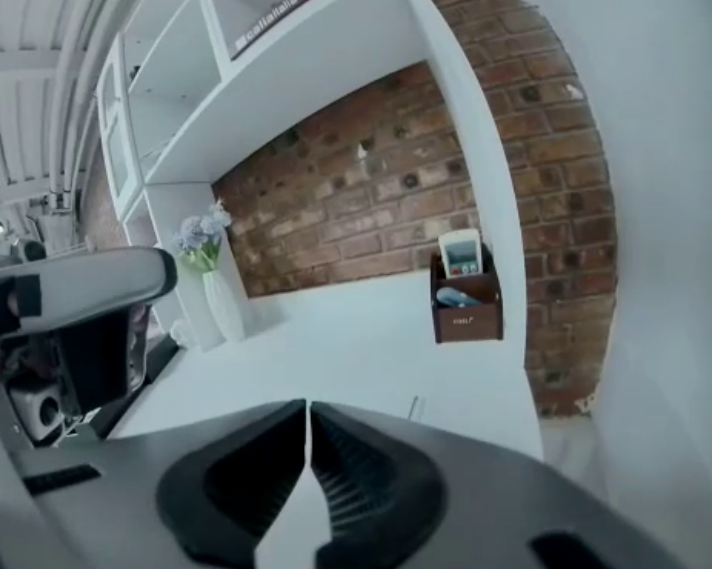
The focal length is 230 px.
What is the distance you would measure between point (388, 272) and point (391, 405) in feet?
1.270

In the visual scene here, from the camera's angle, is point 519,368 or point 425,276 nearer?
point 519,368

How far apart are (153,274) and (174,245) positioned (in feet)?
1.929

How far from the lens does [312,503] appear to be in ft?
0.532

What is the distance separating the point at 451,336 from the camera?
35.9 cm

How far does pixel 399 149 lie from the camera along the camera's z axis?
19.82 inches

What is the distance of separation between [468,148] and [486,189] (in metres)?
0.095

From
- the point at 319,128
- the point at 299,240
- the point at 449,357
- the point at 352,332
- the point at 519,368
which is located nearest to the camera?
the point at 519,368

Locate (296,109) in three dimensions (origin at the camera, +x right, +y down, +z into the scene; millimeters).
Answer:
(-117, -389, 437)

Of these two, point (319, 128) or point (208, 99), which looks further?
point (319, 128)

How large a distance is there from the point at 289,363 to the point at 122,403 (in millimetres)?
378

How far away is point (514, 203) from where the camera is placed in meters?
0.217

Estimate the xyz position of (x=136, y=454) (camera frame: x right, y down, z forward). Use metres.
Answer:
(-0.057, 0.047, 0.036)

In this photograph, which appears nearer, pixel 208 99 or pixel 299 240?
pixel 208 99

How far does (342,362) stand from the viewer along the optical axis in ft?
1.271

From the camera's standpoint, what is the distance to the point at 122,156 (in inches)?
17.12

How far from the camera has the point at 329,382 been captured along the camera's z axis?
0.339 meters

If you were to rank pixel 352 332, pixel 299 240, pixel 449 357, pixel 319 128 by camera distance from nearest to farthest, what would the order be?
pixel 449 357 → pixel 352 332 → pixel 319 128 → pixel 299 240

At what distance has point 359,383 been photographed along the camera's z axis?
12.65 inches

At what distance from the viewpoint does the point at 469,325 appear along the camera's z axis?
34.2 cm

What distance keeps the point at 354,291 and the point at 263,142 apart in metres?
0.462

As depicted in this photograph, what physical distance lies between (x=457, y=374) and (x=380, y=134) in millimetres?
516

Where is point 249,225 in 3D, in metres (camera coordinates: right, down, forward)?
(-0.358, -0.208, 0.731)
